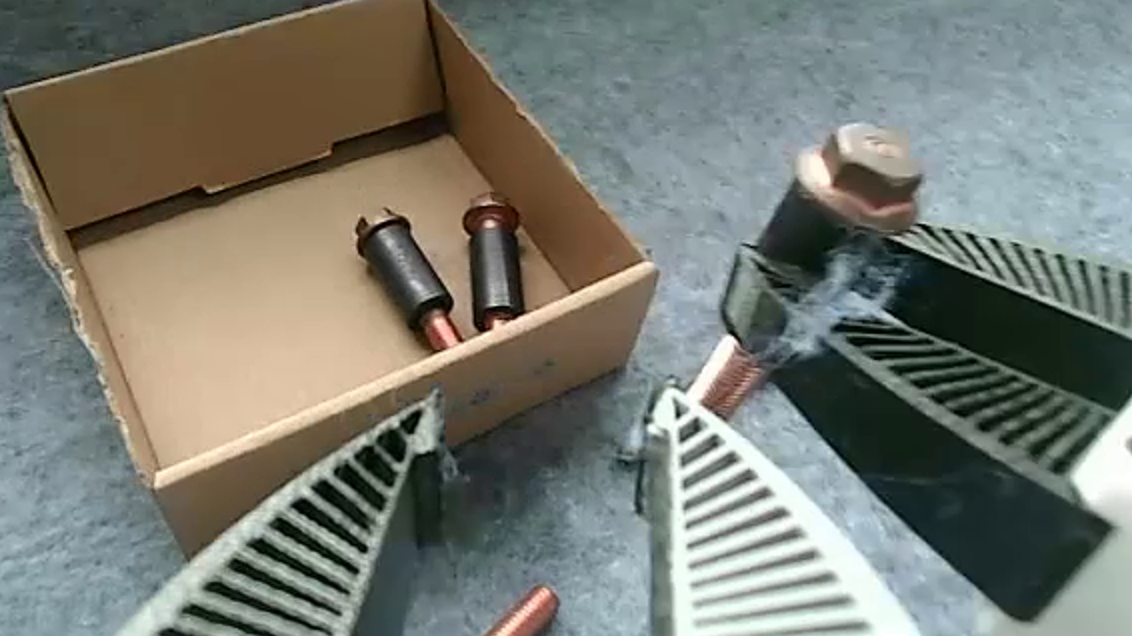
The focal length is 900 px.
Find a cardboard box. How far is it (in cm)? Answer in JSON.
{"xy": [199, 177], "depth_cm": 32.7}
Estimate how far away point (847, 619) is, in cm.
8.2
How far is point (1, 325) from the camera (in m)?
0.298
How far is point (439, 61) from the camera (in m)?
0.354
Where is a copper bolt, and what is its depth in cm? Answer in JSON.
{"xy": [715, 391], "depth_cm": 29.2}
